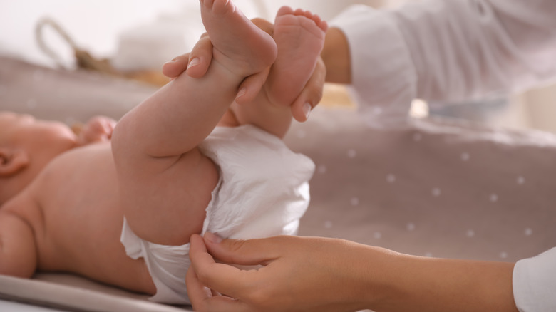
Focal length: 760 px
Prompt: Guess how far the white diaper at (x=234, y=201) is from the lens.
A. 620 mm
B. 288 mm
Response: A

